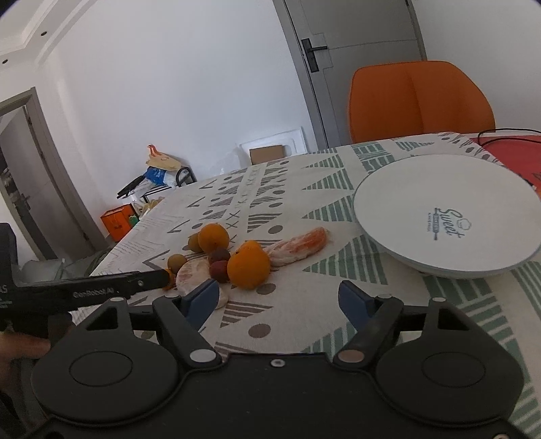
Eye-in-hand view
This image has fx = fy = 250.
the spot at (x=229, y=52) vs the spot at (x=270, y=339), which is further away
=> the spot at (x=229, y=52)
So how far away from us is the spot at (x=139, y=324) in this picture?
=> roughly 8 cm
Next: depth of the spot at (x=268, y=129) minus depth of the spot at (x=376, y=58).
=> roughly 40 cm
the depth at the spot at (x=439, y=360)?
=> roughly 5 cm
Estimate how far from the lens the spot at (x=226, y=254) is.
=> roughly 27 cm
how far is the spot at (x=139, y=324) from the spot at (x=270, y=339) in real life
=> roughly 13 cm
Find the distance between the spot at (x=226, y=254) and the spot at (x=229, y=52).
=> roughly 165 cm
